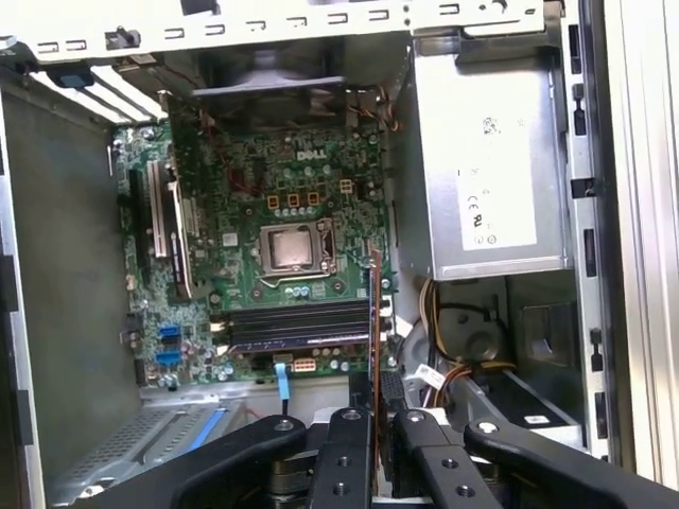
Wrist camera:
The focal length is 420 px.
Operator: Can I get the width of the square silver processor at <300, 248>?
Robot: approximately 46 millimetres
